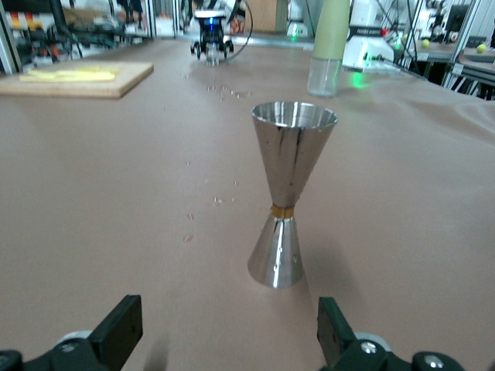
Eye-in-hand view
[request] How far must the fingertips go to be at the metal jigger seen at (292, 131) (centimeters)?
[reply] 10
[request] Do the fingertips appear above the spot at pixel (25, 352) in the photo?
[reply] yes
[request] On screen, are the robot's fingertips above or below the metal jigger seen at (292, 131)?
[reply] below
